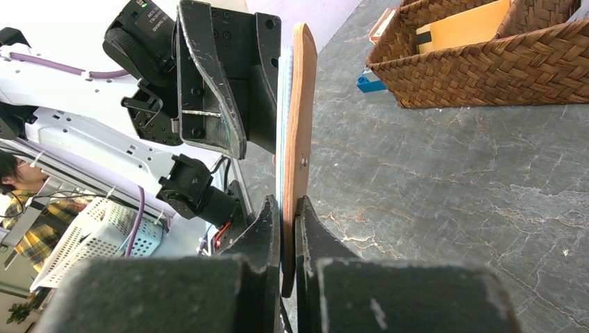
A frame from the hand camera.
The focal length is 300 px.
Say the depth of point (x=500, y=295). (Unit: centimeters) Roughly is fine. about 3 cm
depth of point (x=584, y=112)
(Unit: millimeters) about 227 mm
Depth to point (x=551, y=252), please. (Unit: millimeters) about 196 mm
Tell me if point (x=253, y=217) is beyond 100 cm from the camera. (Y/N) N
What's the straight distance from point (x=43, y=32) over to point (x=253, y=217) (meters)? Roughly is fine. about 0.58 m
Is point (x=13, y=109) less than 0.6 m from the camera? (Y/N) Y
